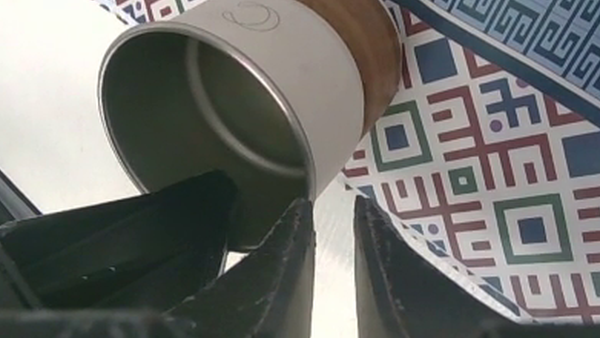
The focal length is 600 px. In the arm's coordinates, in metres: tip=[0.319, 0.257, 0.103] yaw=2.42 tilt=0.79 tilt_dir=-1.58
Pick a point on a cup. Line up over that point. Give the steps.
Cup: at (292, 74)
Spot straight below the gripper: (472, 124)
Error right in the image ≈ -0.022 m
Error up in the image ≈ 0.030 m
Image right, in the arm's axes = (cos(yaw), sin(yaw)) = (cos(2.42), sin(2.42)) = (-0.751, 0.661)
Image up, in the arm's axes = (-sin(yaw), cos(yaw)) = (-0.661, -0.751)
Move = error right × image right + error up × image up = -0.022 × (-0.751, 0.661) + 0.030 × (-0.661, -0.751) = (-0.003, -0.037) m
New position = tip + move = (0.319, 0.257) + (-0.003, -0.037) = (0.316, 0.220) m
Length of the move = √((-0.003)² + (-0.037)²) = 0.037 m
Lined up before the move (within 0.02 m)? 0.037 ≥ 0.02, so no
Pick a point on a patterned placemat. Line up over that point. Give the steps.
Patterned placemat: at (571, 69)
Spot straight below the gripper: (472, 124)
Error right in the image ≈ 0.033 m
Error up in the image ≈ 0.023 m
Image right, in the arm's axes = (cos(yaw), sin(yaw)) = (cos(2.42), sin(2.42)) = (-0.751, 0.661)
Image up, in the arm's axes = (-sin(yaw), cos(yaw)) = (-0.661, -0.751)
Move = error right × image right + error up × image up = 0.033 × (-0.751, 0.661) + 0.023 × (-0.661, -0.751) = (-0.040, 0.005) m
New position = tip + move = (0.319, 0.257) + (-0.040, 0.005) = (0.279, 0.262) m
Length of the move = √((-0.040)² + 0.005²) = 0.040 m
Lined up before the move (within 0.02 m)? 0.040 ≥ 0.02, so no
